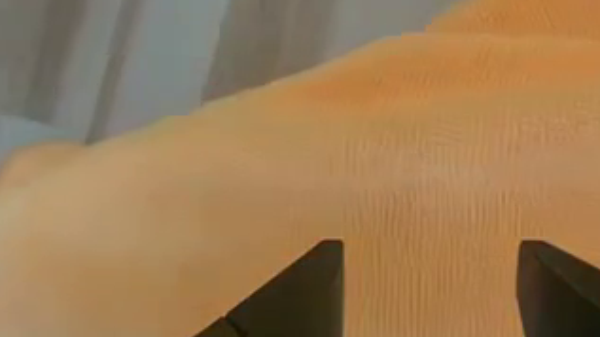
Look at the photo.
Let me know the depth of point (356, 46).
20.8 cm
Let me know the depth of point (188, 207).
19.3 cm
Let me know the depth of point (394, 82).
17.7 cm
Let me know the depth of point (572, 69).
15.7 cm
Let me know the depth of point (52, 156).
22.6 cm
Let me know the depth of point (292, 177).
17.9 cm
